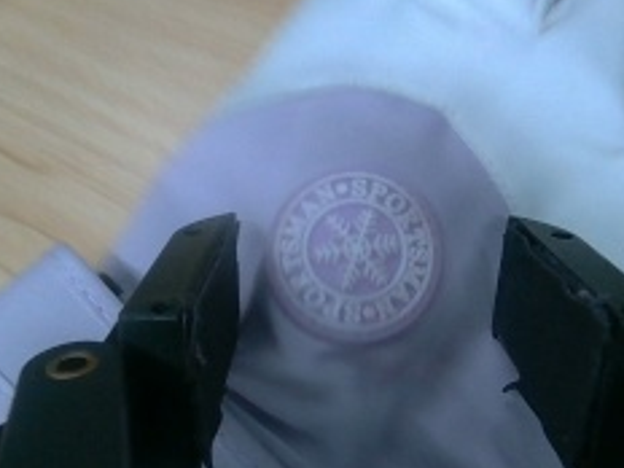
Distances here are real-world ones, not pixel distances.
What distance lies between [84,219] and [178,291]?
9.3 cm

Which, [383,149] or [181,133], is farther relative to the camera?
[181,133]

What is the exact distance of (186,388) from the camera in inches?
2.79

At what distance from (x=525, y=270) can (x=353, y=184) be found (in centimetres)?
3.2

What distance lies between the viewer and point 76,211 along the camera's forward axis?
157mm

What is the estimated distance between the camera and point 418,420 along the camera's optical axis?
9.5cm

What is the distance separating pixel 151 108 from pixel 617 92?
0.398 ft

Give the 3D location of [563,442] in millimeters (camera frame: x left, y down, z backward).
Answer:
(-33, 28, -77)

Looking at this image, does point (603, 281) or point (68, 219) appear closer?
point (603, 281)

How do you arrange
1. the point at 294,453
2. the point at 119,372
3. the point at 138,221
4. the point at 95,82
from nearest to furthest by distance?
the point at 119,372
the point at 294,453
the point at 138,221
the point at 95,82

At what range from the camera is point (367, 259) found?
99 millimetres

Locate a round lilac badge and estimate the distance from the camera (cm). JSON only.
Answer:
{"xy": [356, 254], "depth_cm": 9.9}

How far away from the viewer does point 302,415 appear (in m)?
0.094

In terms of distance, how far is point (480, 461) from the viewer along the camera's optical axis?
92mm

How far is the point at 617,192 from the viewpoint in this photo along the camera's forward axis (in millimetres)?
104

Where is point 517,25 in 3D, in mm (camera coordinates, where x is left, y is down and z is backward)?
(-43, -43, -121)

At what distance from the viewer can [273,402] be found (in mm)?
96

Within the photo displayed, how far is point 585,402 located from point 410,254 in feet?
0.118
